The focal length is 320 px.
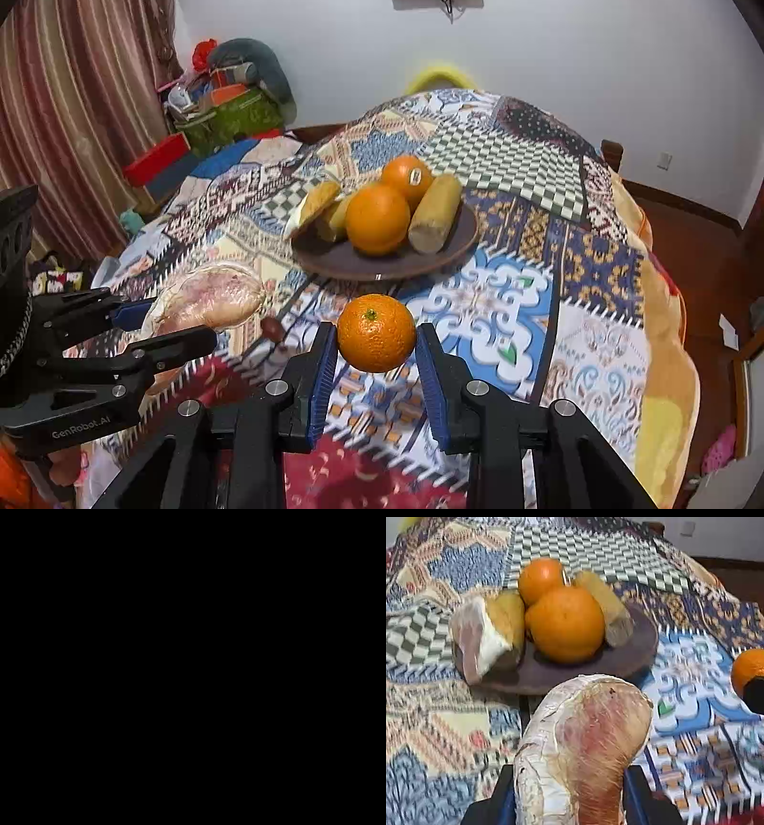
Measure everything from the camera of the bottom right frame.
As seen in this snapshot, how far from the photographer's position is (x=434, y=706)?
0.779 ft

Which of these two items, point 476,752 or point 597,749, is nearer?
point 597,749

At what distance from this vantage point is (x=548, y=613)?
0.260 meters

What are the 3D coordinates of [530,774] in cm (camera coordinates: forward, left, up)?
(9.7, 1.4, -3.2)

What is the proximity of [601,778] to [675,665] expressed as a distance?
0.675 feet

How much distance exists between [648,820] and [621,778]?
2.9 centimetres

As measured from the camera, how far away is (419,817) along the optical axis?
170 mm

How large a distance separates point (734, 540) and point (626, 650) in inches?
77.49

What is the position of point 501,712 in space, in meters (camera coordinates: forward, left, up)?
(0.242, 0.057, -0.031)

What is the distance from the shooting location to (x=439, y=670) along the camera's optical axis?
27.3 cm

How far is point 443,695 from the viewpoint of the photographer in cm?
24.7

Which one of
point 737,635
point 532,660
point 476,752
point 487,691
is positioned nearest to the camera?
point 476,752

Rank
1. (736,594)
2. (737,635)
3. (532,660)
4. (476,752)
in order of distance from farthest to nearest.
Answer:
(736,594), (737,635), (532,660), (476,752)

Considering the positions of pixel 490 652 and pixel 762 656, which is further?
pixel 490 652

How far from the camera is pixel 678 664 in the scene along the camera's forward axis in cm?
29.1

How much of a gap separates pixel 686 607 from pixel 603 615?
0.530 ft

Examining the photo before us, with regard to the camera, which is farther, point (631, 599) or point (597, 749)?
point (631, 599)

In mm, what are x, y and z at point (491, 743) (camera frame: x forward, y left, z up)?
(222, 60, -51)

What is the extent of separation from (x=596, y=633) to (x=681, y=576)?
0.903 feet

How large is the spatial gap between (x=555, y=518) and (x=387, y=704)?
47.0 centimetres

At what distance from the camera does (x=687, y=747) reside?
22.5cm

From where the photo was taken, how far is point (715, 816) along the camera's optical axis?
0.600 feet

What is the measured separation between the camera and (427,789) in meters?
0.185
